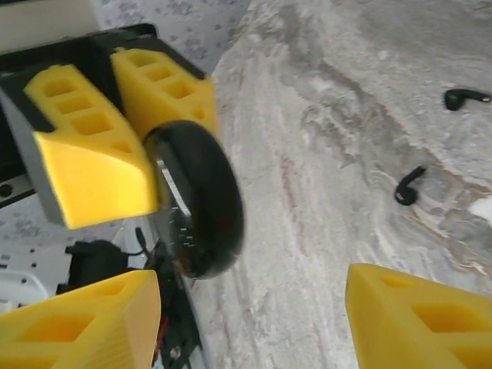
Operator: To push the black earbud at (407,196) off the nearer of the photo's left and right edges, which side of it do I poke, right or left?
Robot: left
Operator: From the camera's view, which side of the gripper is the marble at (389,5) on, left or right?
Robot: right
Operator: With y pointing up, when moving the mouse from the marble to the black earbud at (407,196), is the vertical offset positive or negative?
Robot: negative
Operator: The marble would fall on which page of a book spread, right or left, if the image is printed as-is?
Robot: right
